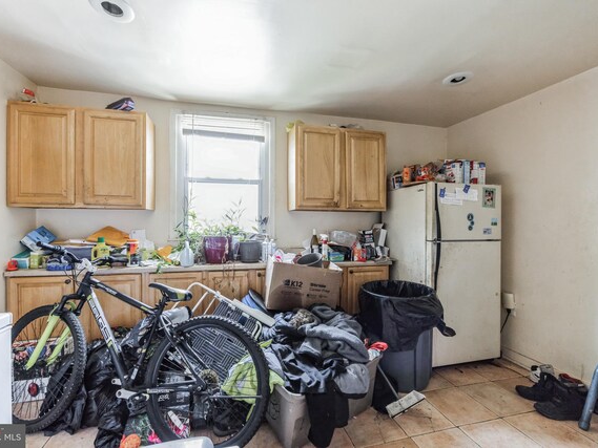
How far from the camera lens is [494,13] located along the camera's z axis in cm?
162

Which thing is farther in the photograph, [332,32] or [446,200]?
[446,200]

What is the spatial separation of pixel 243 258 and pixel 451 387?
2032 mm

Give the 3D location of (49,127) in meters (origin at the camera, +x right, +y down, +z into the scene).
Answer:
(-1.99, -0.77, 2.18)

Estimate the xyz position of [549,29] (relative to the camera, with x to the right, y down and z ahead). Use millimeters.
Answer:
(1513, -1180, 1768)

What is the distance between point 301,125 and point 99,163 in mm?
1810

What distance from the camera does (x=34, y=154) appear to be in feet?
7.06

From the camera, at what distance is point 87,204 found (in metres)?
2.27

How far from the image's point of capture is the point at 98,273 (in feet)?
6.99

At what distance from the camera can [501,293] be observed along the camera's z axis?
2.85m

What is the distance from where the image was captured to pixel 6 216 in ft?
6.80

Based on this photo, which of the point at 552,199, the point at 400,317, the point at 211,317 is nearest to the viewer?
the point at 211,317

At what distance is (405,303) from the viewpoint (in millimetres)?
2087

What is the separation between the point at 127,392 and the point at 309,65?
249 centimetres

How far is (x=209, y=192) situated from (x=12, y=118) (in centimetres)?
158

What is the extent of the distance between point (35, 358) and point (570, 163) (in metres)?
4.13

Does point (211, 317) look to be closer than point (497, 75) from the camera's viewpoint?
Yes

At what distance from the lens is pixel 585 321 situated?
2.25 m

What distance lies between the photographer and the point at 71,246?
224 cm

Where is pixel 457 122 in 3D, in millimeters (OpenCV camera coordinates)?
(1857, -1199, 3387)

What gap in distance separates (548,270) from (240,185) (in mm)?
2915

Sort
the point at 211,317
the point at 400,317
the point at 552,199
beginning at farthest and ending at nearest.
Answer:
1. the point at 552,199
2. the point at 400,317
3. the point at 211,317

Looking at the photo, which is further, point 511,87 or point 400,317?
point 511,87
